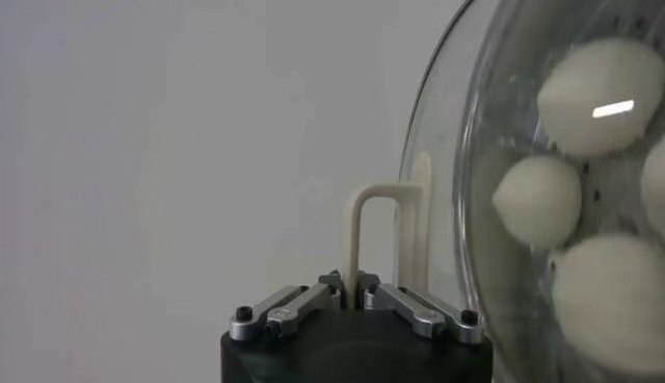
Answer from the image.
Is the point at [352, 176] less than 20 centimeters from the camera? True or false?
false

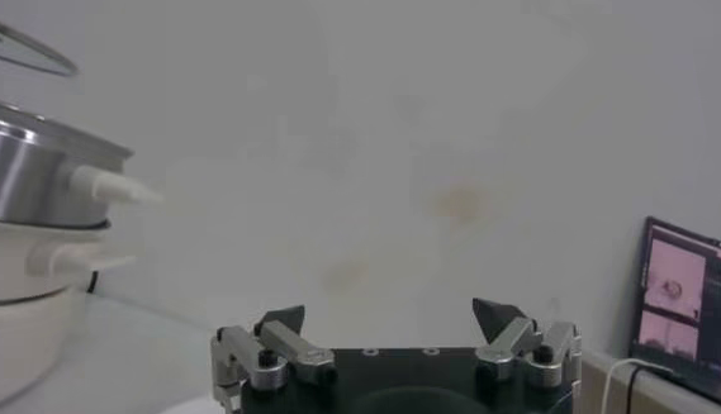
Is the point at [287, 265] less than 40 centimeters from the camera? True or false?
false

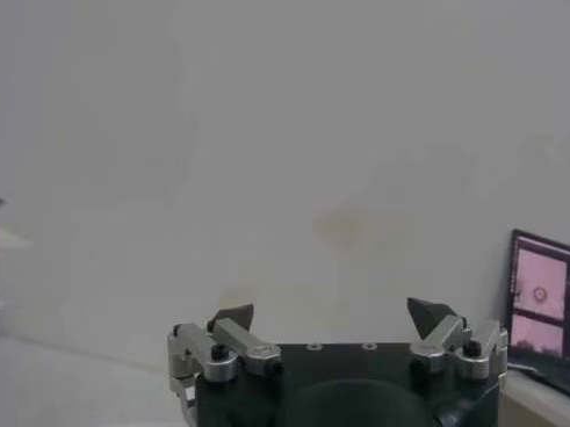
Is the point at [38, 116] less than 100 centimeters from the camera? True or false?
true

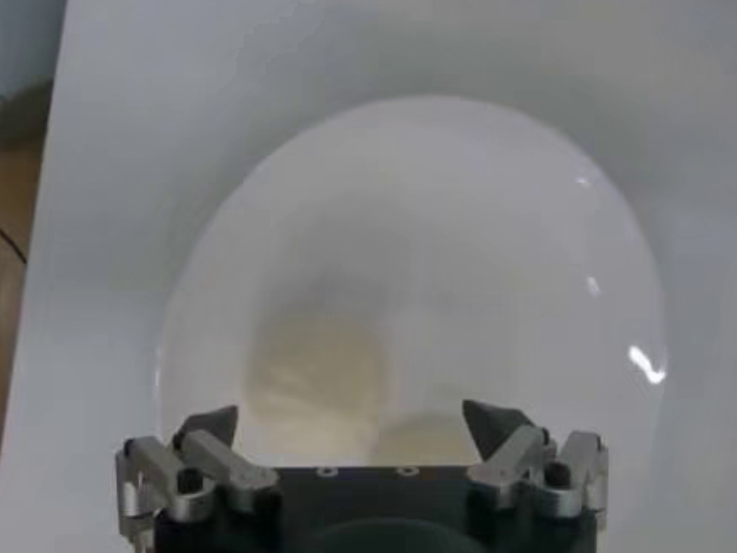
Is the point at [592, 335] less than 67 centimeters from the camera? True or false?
true

